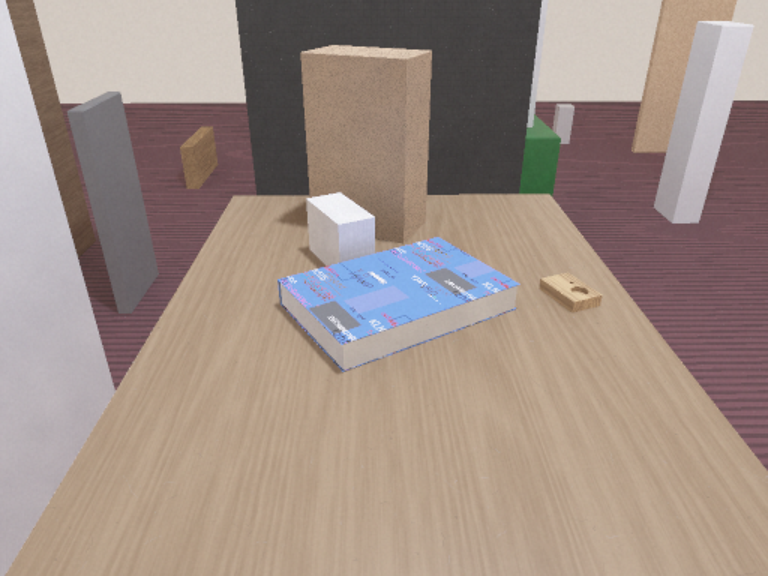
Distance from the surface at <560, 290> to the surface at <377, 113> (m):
0.332
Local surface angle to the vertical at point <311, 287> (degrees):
90
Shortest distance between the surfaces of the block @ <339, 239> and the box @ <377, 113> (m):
0.032
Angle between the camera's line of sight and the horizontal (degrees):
29
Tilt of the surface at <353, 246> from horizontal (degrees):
90
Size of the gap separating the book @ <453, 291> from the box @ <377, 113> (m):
0.066
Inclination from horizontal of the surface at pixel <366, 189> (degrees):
90
